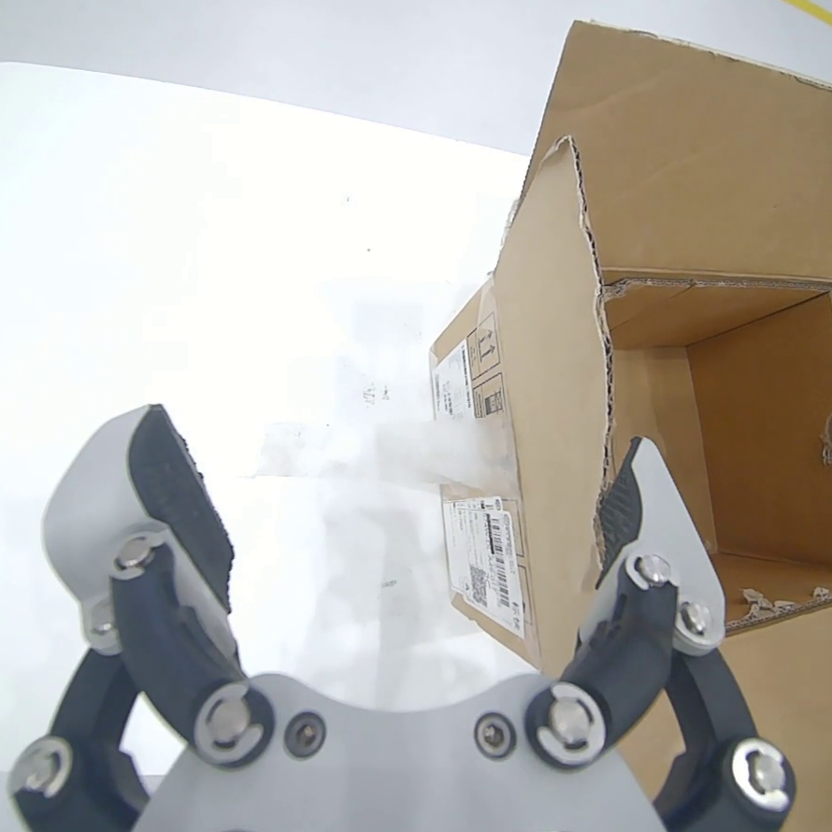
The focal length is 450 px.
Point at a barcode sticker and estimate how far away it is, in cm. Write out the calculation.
Position in the image: (481, 551)
Endpoints: (475, 499), (489, 616)
Size in pixels = √((489 - 475)² + (616 - 499)²) = 118 px
Actual size ≈ 7.4 cm
Depth = focal length × actual size / size in pixels = 450 × 7.4 / 118 = 28.2 cm
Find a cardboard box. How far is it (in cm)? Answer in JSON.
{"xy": [702, 205], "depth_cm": 26.1}
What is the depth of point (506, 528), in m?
0.240
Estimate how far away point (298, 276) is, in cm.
40.3
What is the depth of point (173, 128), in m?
0.396
